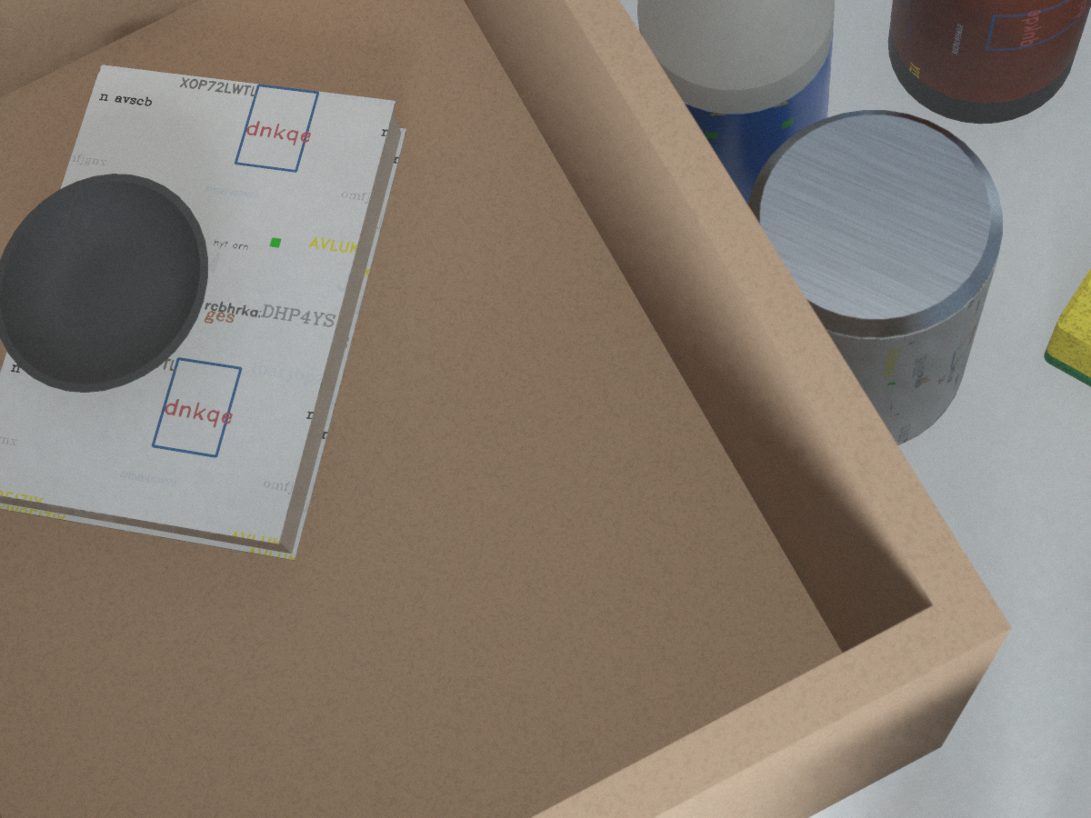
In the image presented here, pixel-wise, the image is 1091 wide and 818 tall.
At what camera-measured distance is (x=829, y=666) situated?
0.396m

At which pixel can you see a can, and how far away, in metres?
(887,251), 0.495 metres

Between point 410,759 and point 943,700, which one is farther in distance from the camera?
point 410,759

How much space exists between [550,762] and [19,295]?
0.248 meters

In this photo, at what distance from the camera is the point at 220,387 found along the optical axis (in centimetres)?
60.0

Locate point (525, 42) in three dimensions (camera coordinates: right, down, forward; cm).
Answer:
(-0.6, -12.1, 56.9)

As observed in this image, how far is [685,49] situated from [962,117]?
147mm

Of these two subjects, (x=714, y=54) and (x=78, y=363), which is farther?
(x=78, y=363)

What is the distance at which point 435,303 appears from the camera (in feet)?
2.050

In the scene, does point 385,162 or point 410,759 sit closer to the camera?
point 410,759

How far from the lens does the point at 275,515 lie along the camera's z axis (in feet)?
1.905

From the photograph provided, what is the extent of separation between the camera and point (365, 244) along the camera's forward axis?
62.7cm

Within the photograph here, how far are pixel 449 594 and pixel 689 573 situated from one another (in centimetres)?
8.2

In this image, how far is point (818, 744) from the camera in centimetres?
41.2

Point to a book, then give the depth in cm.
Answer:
(253, 333), 60.5 cm

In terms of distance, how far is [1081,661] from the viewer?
0.556 meters

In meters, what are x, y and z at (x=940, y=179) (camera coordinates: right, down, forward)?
(0.115, -0.067, 0.501)

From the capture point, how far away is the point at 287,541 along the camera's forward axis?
59.1 cm

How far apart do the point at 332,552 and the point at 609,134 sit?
0.607 ft
